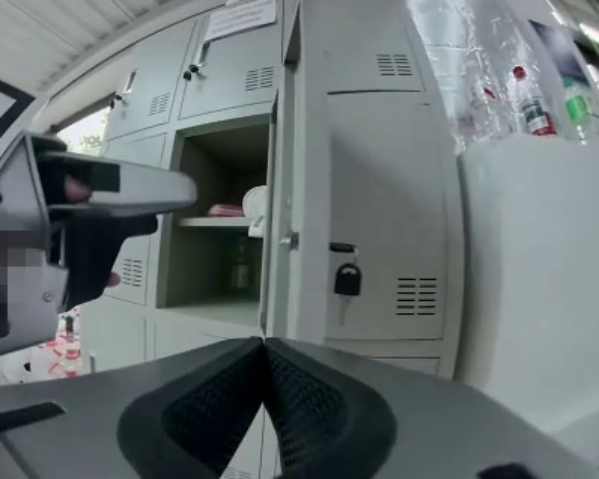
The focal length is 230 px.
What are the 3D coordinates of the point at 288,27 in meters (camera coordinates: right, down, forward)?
(-0.012, -0.523, 0.435)

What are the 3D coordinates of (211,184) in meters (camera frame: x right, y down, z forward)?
(-0.263, -0.165, 0.636)

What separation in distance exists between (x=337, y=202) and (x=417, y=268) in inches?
6.61

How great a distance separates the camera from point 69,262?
0.10 m

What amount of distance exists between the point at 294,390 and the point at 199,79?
0.65m

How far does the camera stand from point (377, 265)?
1.184 feet

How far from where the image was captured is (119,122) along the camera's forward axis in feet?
1.66

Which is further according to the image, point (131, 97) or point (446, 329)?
point (131, 97)

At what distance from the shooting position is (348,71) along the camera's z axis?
15.71 inches

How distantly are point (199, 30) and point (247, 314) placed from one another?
81.6cm

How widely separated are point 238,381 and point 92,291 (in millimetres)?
127

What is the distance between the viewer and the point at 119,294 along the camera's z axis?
444mm

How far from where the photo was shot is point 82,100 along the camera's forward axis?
1528 millimetres

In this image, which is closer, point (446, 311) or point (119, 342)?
point (446, 311)

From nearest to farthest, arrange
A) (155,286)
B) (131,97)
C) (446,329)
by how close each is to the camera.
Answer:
(446,329), (155,286), (131,97)

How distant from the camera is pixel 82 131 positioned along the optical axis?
66.27 inches

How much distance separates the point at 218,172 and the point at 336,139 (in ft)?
1.43

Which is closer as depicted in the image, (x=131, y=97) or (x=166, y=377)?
(x=166, y=377)

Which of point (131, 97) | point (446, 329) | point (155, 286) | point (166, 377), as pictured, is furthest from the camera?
point (131, 97)

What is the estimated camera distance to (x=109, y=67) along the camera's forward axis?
49.04 inches

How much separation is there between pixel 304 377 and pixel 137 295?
0.52 m

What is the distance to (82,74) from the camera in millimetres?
1252

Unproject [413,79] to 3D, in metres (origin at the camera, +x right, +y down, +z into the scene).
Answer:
(0.235, -0.312, 0.376)
